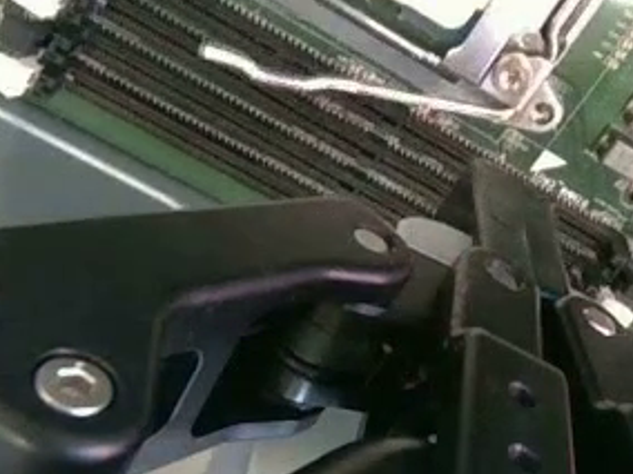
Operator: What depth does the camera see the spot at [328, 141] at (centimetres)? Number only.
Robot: 21.4
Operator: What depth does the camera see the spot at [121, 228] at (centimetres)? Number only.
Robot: 9.4
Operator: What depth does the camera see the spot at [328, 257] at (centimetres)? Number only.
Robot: 10.5
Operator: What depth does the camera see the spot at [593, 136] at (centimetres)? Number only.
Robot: 20.5
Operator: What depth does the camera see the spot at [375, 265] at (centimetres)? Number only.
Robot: 10.8
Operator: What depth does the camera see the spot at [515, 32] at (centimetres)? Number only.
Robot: 19.3
